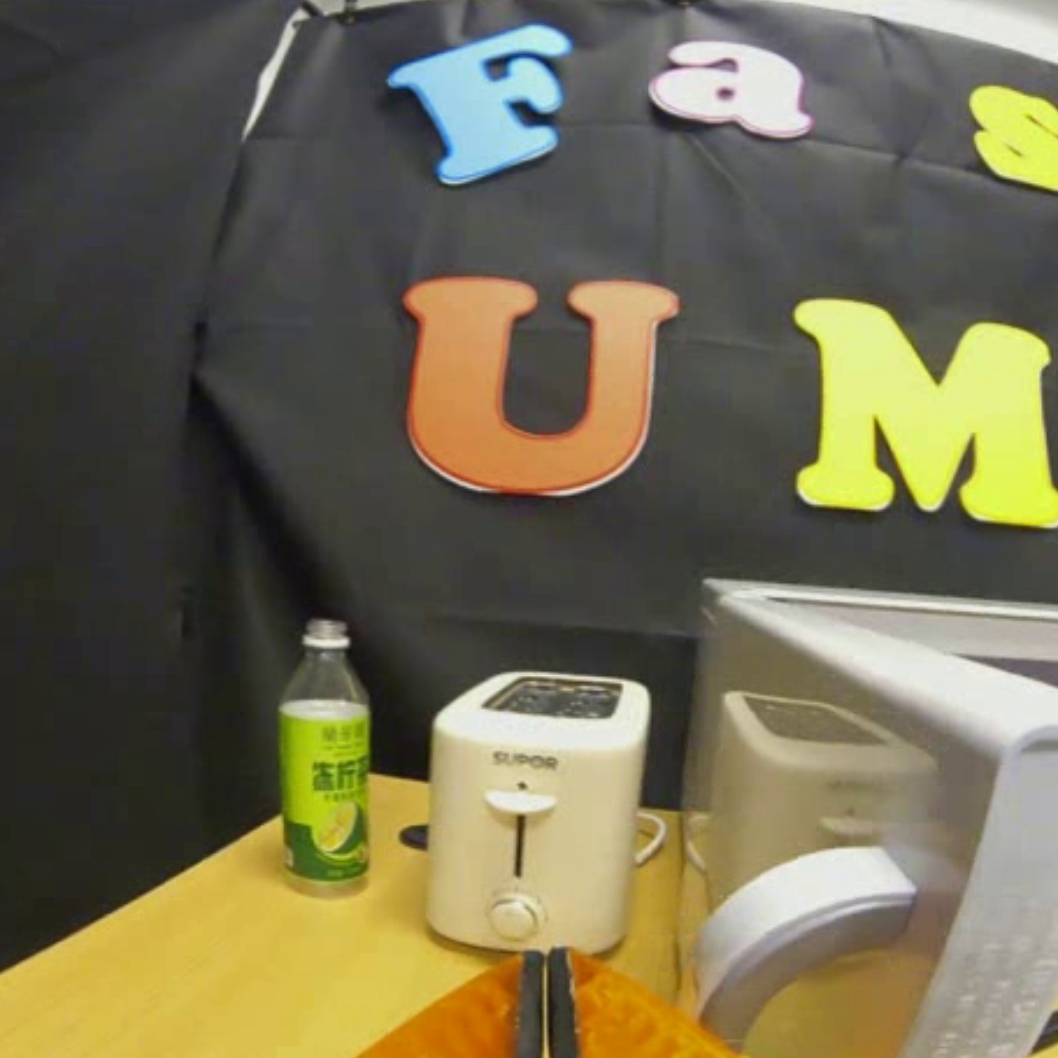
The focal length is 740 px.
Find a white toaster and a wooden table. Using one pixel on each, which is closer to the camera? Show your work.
White toaster: at (535, 842), depth ≈ 38.9 cm
Wooden table: at (87, 1049), depth ≈ 23.9 cm
Depths: 23.9 < 38.9
Closer: wooden table
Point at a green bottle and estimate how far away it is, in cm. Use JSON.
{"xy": [324, 759], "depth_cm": 44.5}
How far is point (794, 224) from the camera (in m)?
0.766
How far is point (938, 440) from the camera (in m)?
0.760
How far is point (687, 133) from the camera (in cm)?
76.4
